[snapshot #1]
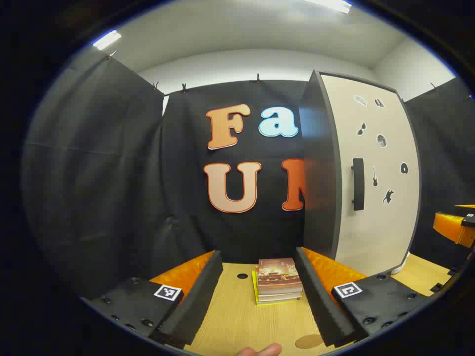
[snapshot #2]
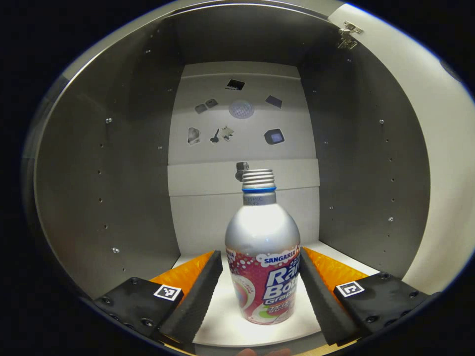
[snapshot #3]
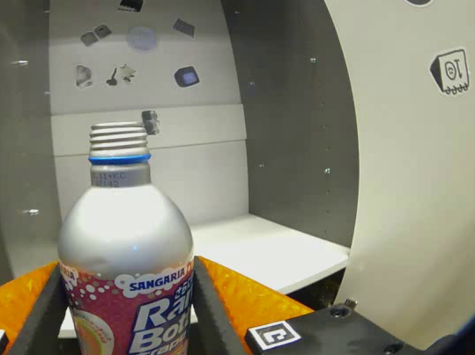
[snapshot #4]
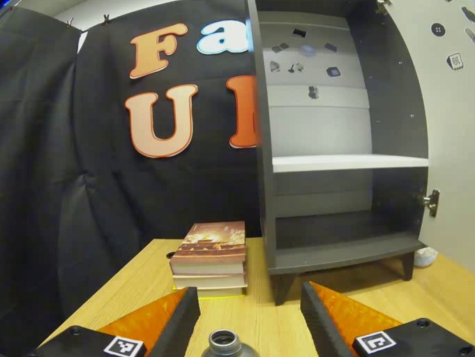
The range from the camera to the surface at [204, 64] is 80.2 centimetres.
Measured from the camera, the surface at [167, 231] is 90.2 centimetres away.
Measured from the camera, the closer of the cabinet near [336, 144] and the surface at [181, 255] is the surface at [181, 255].
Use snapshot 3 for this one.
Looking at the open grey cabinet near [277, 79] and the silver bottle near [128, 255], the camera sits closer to the silver bottle.
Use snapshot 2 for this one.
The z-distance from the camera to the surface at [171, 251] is 28.8 centimetres.
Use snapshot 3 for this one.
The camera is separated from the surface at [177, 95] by 48.7 centimetres.
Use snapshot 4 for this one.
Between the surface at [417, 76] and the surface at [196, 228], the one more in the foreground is the surface at [417, 76].
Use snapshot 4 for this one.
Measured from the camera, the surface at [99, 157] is 85.1 centimetres away.
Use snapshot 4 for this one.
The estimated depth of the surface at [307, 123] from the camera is 62.3 centimetres.
